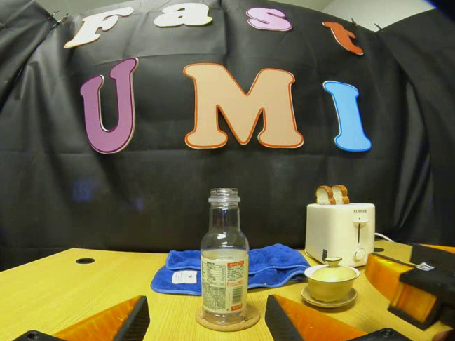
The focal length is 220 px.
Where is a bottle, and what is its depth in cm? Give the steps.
Pixel: (223, 248)
Edge pixels: (200, 256), (247, 256)
Span in the image = 247 - 200 = 47 px
Real span ≈ 5.9 cm
Depth = focal length * real span / span in the image = 220 * 5.9 / 47 = 27.6 cm
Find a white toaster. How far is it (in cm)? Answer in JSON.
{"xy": [338, 224], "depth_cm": 40.8}
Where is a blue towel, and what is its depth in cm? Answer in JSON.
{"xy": [277, 262], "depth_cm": 45.2}
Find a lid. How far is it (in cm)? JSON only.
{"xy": [336, 273], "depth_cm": 30.1}
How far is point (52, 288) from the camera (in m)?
0.358
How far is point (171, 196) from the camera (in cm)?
63.5
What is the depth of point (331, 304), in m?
0.274
